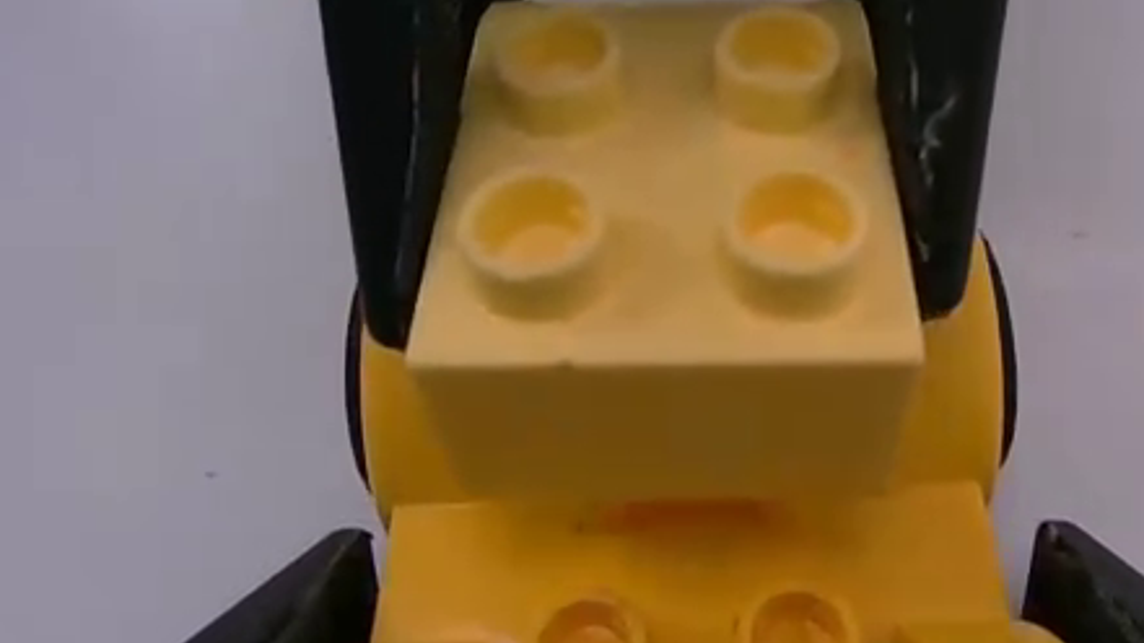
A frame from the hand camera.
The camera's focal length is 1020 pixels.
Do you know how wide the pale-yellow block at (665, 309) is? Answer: Close to 3.2 centimeters.
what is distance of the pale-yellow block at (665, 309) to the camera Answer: Looks like 6.7 centimeters.
